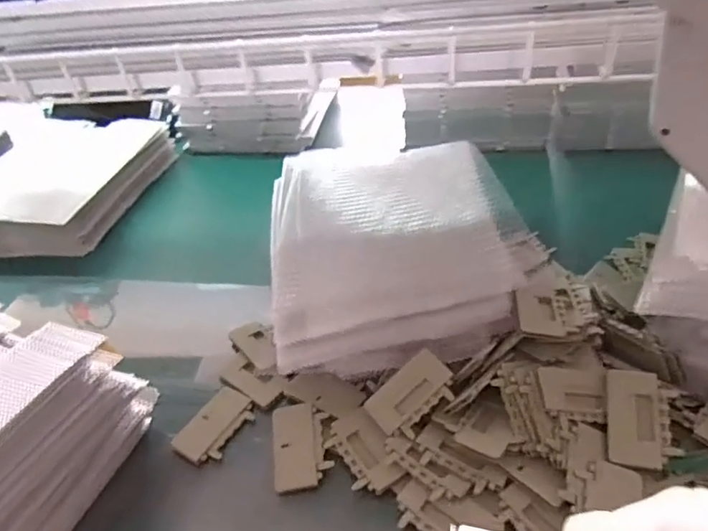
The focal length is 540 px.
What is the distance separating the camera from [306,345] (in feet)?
1.926

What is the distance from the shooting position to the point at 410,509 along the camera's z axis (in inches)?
18.86

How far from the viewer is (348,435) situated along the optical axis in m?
0.538

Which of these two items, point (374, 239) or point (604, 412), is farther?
point (374, 239)

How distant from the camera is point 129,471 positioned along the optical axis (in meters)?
0.553

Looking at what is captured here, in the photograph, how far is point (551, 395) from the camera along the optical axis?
498 mm

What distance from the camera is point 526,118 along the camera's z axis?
95.2cm

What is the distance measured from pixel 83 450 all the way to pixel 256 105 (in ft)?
2.467

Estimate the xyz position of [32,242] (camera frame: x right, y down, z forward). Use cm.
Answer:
(-52.3, -3.8, 88.6)

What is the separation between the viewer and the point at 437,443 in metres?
0.512

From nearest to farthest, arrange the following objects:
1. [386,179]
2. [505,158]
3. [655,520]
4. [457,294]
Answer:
[655,520], [457,294], [386,179], [505,158]

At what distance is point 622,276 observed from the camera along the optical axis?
0.682m

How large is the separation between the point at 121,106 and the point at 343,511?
3.082 ft

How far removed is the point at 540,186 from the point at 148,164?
0.735 metres

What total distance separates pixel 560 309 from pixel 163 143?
0.838 metres

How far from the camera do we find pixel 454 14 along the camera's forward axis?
39.1cm

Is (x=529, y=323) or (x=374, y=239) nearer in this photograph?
(x=529, y=323)

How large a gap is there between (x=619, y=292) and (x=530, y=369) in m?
0.222

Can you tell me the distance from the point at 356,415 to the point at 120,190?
0.651m

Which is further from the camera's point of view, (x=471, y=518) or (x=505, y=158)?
(x=505, y=158)

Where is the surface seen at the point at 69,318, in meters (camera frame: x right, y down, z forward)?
(-0.886, 0.164, 1.695)

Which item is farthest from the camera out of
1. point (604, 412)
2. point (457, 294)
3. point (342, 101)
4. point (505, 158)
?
point (342, 101)

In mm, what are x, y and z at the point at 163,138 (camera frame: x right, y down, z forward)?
(-378, -252, 1083)
